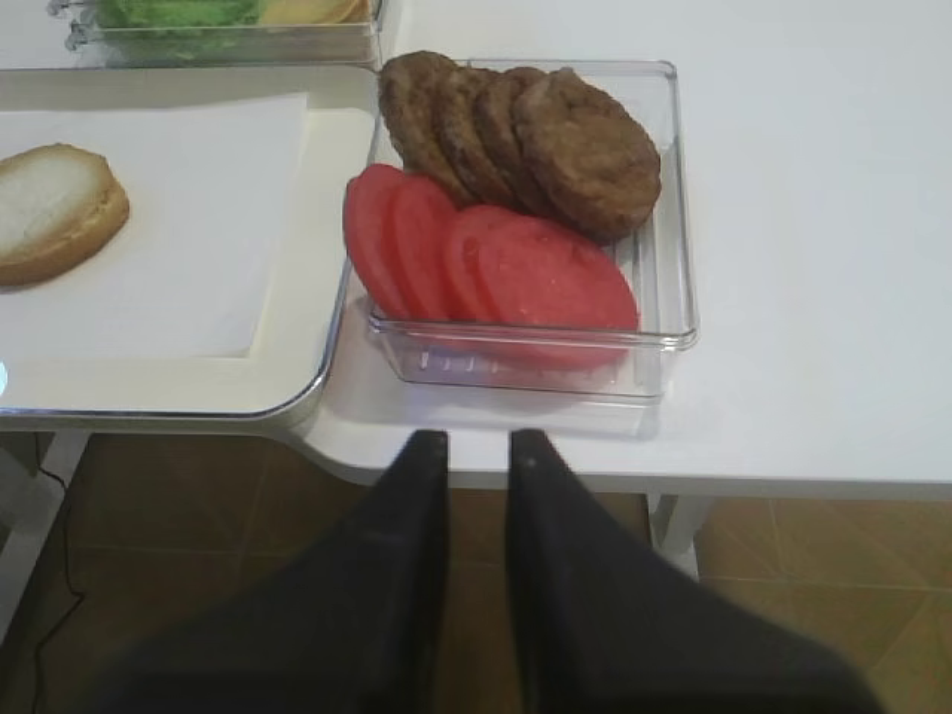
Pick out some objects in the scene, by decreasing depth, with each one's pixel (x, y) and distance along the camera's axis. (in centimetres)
1. clear plastic container: [104, 33]; 44.3 cm
2. white paper sheet: [207, 188]; 41.8 cm
3. bread bun: [61, 204]; 38.6 cm
4. clear plastic container: [655, 261]; 36.6 cm
5. brown burger patty: [601, 168]; 35.6 cm
6. brown burger patty: [408, 85]; 35.1 cm
7. brown burger patty: [493, 110]; 35.0 cm
8. brown burger patty: [460, 142]; 34.5 cm
9. white tray: [287, 360]; 34.0 cm
10. red tomato slice: [531, 271]; 32.4 cm
11. red tomato slice: [421, 214]; 31.5 cm
12. red tomato slice: [469, 302]; 30.0 cm
13. red tomato slice: [369, 195]; 29.6 cm

